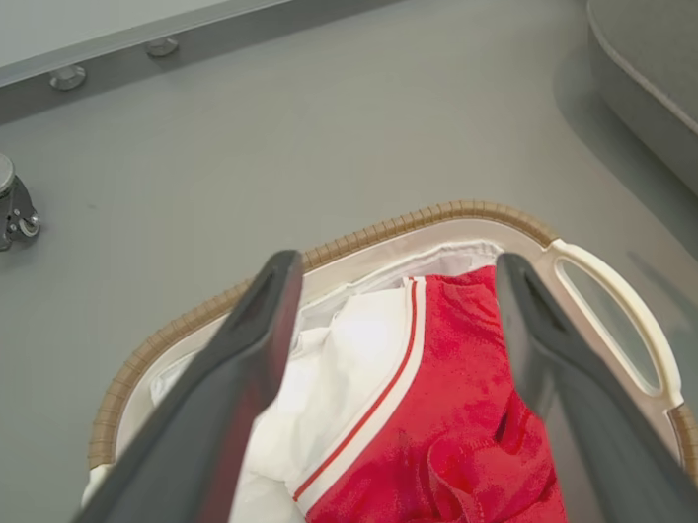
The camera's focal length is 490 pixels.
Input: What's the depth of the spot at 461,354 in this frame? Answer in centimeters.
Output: Looks like 29.9 centimeters.
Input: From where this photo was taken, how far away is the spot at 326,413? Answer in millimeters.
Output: Around 314 millimeters.
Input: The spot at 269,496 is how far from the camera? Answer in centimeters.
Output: I'd estimate 31.8 centimeters.
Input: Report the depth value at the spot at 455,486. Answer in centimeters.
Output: 25.1 centimeters.
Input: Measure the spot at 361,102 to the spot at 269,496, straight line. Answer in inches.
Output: My estimate is 16.4 inches.
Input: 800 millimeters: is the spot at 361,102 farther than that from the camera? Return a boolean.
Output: False
